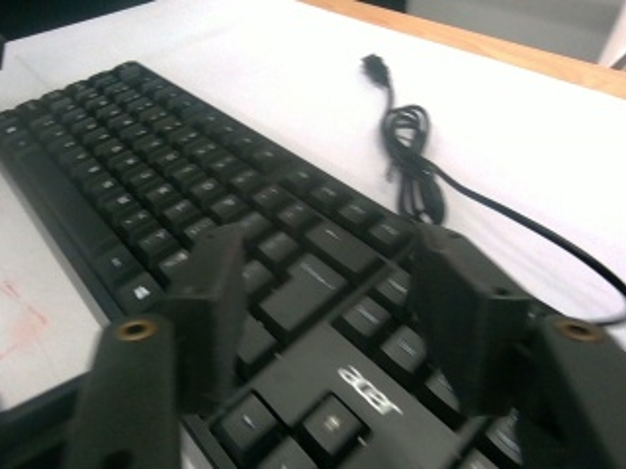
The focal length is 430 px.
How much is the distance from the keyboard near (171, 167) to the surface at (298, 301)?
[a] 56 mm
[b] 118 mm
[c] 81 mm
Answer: b
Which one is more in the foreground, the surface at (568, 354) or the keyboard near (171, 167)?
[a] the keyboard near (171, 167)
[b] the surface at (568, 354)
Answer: b
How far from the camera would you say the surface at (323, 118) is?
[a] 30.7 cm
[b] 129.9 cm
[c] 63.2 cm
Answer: a
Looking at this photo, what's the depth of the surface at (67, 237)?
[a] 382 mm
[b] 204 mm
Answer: b
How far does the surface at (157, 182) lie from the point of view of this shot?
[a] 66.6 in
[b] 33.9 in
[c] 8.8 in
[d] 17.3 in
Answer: c
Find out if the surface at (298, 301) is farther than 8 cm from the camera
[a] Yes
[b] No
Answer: a
